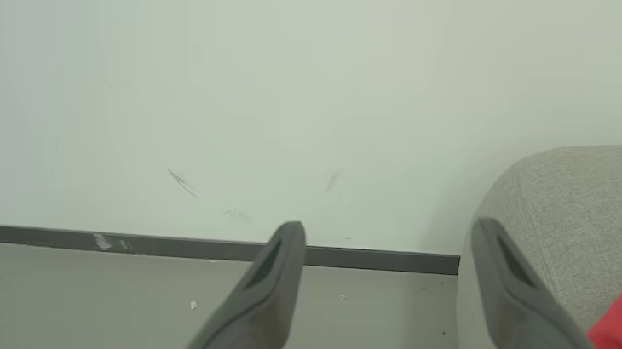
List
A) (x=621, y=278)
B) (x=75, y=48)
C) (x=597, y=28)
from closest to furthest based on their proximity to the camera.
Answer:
(x=621, y=278) < (x=597, y=28) < (x=75, y=48)

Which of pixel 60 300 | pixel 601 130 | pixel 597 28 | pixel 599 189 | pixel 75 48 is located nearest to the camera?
pixel 599 189

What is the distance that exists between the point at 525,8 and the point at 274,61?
301 mm

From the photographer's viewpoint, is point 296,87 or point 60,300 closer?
point 296,87

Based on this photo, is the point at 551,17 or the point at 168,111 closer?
the point at 551,17

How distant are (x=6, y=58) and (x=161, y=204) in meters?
0.293

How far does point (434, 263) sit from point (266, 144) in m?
0.338

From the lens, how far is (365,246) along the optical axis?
70.3cm

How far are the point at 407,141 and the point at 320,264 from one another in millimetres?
287

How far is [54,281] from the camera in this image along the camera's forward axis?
78.8 cm

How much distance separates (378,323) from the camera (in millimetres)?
631

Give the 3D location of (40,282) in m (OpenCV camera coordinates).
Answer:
(-0.477, 0.193, 0.788)

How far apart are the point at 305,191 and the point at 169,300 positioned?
0.971 ft

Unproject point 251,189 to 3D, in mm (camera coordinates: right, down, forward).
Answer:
(-91, 25, 688)

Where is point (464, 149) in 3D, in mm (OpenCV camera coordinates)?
(211, -35, 563)

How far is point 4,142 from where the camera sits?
0.751 metres

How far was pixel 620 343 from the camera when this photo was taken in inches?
7.33

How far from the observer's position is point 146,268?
0.790 metres

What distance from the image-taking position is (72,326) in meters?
0.693

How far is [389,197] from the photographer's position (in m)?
0.637

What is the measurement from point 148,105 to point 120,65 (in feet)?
0.204

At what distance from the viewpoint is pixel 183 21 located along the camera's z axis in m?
0.564

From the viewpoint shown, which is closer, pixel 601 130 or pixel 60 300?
pixel 601 130
